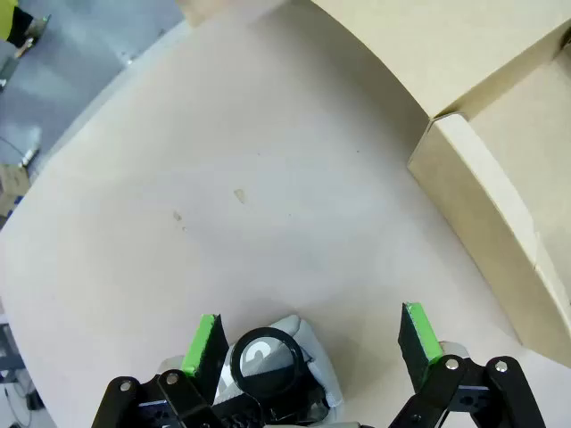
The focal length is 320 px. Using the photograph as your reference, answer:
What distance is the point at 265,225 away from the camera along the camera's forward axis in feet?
0.832

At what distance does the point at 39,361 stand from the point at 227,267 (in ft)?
0.945

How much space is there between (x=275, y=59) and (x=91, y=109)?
58.28 inches

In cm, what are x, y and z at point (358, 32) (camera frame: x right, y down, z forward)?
(4.3, -11.1, 16.7)

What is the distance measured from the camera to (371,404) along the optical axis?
0.715ft

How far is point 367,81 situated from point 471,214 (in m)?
0.146

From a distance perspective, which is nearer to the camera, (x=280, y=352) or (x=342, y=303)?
(x=280, y=352)

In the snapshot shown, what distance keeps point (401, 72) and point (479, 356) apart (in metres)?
0.215

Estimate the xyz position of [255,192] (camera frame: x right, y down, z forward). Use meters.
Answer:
(-0.024, -0.022, 0.259)

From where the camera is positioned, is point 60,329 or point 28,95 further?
point 28,95

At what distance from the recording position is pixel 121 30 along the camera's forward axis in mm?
1262

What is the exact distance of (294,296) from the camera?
0.794 feet

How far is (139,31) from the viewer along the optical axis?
1.233 meters

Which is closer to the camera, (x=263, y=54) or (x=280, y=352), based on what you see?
(x=280, y=352)

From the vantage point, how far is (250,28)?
11.25 inches

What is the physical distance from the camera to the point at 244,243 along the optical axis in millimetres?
255

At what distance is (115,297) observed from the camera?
27.1cm

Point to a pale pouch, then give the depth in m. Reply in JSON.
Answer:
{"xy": [321, 364], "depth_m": 0.178}
